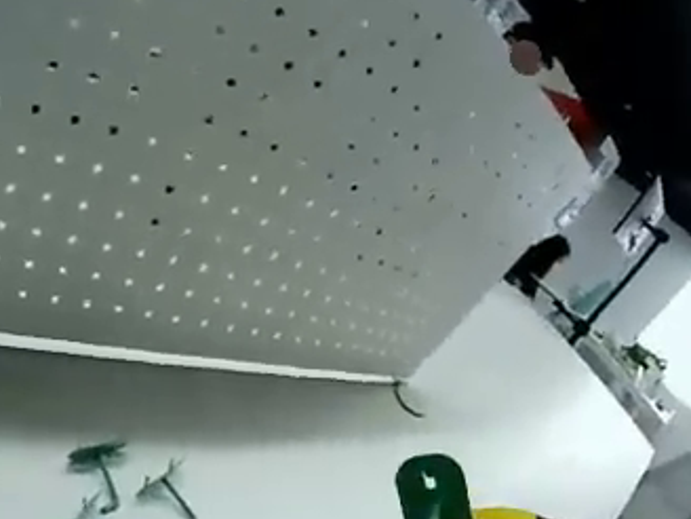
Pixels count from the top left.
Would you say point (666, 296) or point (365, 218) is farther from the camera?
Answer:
point (666, 296)
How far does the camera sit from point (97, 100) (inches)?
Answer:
8.5
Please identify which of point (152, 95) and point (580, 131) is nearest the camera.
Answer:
point (152, 95)
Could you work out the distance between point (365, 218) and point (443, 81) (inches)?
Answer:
5.1
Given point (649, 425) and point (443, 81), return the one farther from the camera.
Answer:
point (649, 425)
